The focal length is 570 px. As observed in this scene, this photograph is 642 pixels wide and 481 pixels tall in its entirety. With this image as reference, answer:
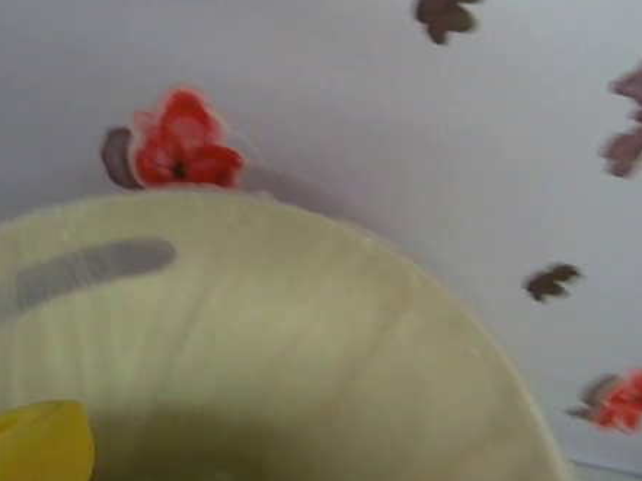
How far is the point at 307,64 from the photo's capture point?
11.93 inches

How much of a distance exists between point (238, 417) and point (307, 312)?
0.11 m

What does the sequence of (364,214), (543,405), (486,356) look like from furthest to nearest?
(543,405) > (364,214) > (486,356)

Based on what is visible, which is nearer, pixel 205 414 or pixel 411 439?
pixel 411 439

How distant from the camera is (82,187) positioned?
38.8cm

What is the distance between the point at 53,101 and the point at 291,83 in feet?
0.47

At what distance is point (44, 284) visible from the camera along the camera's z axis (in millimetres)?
266

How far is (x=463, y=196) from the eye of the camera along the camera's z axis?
1.150 feet

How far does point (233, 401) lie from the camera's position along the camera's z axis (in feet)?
1.22

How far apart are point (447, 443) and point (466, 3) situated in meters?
0.21

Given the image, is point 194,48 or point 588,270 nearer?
point 194,48

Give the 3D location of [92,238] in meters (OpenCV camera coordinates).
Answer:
(-0.101, -0.001, 0.263)

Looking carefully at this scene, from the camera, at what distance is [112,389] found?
1.132ft

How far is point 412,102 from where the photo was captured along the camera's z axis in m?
0.31

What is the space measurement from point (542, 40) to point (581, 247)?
15.3 centimetres

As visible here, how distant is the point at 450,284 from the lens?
40.8 centimetres

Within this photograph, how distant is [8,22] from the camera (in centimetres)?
30.9

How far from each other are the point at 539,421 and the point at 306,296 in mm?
132

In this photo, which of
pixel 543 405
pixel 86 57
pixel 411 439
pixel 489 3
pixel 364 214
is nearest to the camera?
pixel 489 3

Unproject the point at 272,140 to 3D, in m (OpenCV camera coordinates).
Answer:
(-0.028, -0.059, 0.341)

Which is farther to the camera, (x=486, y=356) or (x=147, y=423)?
(x=147, y=423)

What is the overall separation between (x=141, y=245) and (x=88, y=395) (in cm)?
11.1

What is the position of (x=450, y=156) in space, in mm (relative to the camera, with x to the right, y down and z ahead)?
(77, -50, 332)
